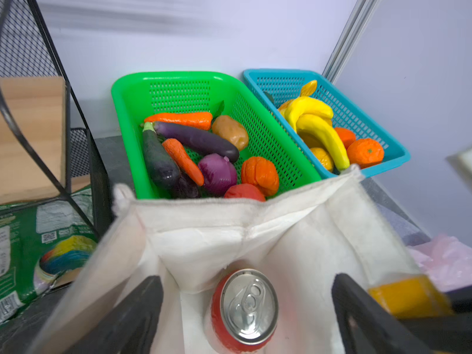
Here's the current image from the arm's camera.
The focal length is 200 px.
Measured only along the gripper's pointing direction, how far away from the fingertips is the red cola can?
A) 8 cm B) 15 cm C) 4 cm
C
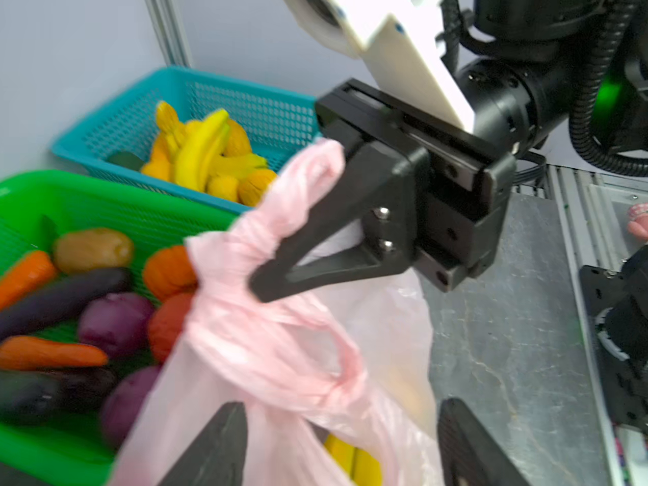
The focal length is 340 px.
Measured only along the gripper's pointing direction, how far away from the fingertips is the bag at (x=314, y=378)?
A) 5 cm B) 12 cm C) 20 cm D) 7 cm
A
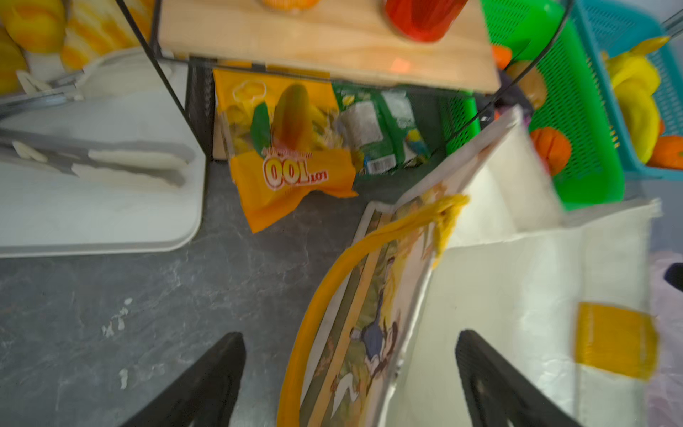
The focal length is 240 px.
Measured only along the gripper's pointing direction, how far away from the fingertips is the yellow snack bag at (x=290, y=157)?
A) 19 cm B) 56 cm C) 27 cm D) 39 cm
A
